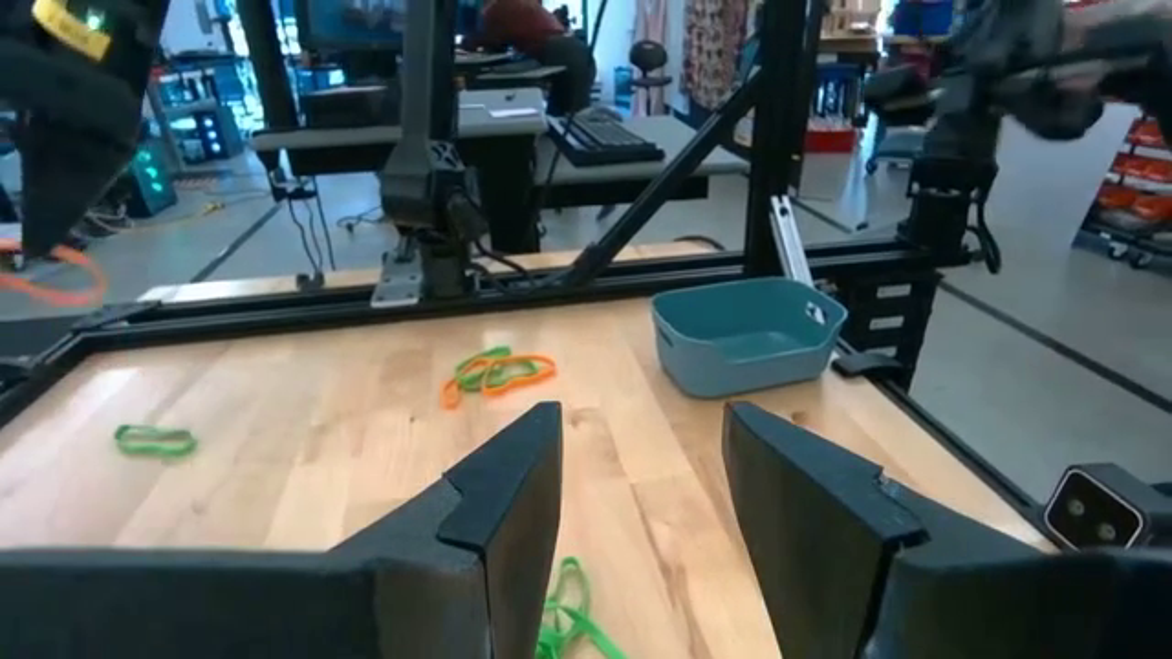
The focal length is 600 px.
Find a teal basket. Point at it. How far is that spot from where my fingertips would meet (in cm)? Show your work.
Where the fingertips would meet: pixel (645, 438), depth ≈ 11.0 cm
Teal basket: pixel (742, 335), depth ≈ 57.4 cm
Forward = object depth − fingertip depth = 57.4 − 11.0 = 46.4 cm
Right of the fingertips ≈ 13.6 cm
Down from the fingertips ≈ -1.8 cm
Distance = √(forward² + right² + down²) = √(46.4² + 13.6² + (-1.8)²) = 48.4 cm
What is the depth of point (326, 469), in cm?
42.4
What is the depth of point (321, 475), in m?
0.418
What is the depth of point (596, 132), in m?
1.104
